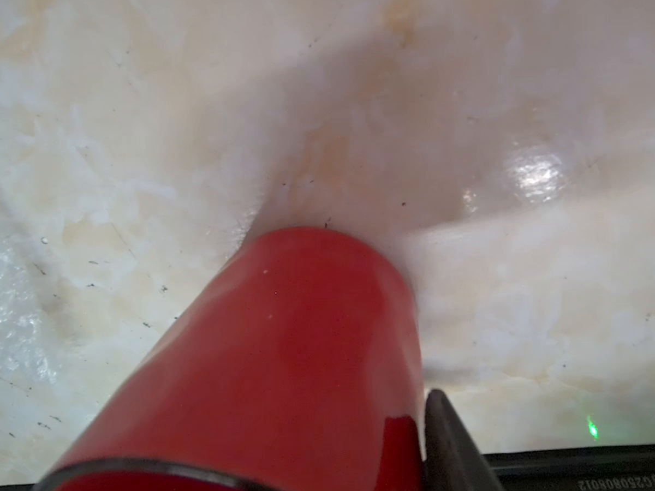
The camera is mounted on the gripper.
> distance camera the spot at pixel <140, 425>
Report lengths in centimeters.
about 7.4 cm
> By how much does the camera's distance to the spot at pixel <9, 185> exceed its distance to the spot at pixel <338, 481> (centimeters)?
about 10.2 cm
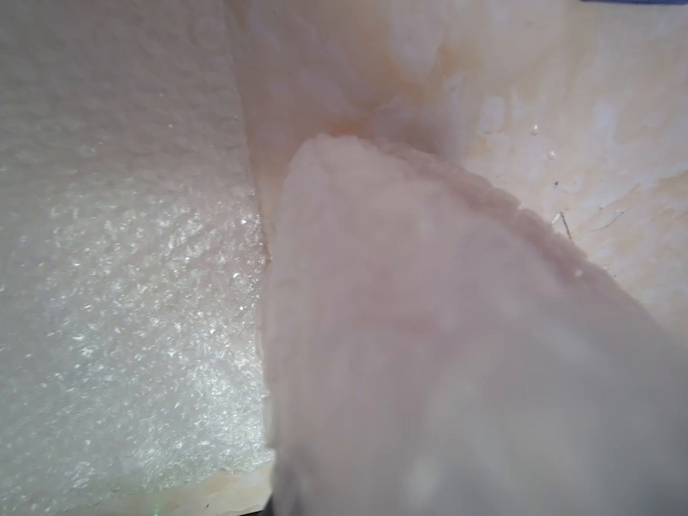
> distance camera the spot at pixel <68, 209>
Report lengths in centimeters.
about 11.7 cm
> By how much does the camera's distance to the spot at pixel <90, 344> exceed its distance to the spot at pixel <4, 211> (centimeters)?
about 3.5 cm
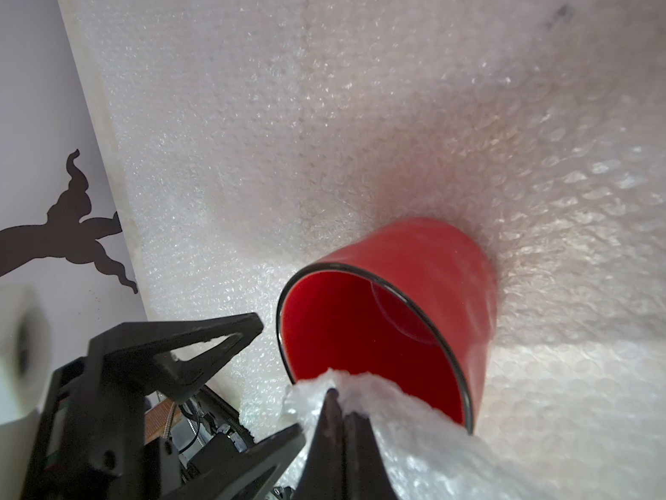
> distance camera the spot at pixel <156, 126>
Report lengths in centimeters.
about 30.3 cm
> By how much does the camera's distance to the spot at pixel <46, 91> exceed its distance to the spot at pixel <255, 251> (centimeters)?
about 14.5 cm
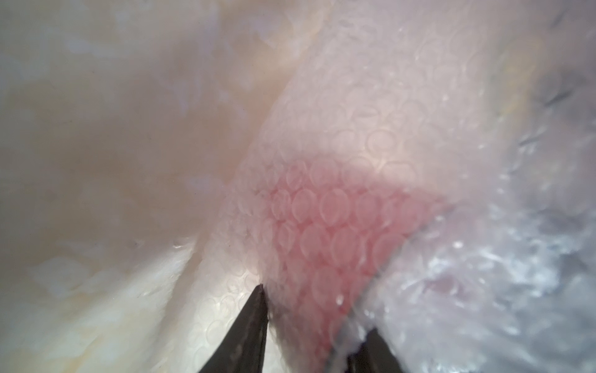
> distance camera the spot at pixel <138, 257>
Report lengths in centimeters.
about 10.0 cm
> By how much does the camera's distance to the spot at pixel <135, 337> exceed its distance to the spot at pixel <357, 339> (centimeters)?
about 3.9 cm
